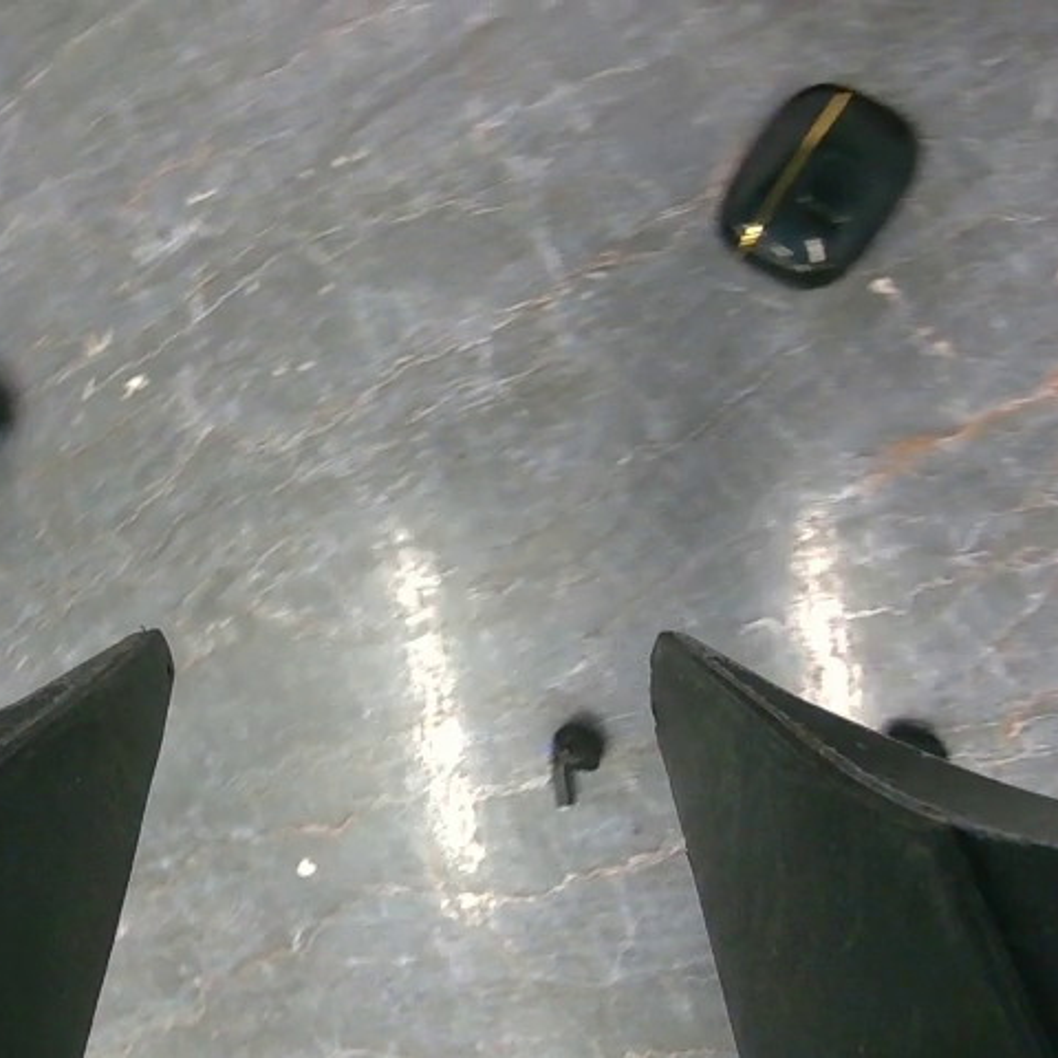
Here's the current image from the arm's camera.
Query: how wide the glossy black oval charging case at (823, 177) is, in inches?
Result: Something like 1.7 inches.
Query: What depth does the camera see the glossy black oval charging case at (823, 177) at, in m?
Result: Close to 0.238 metres.
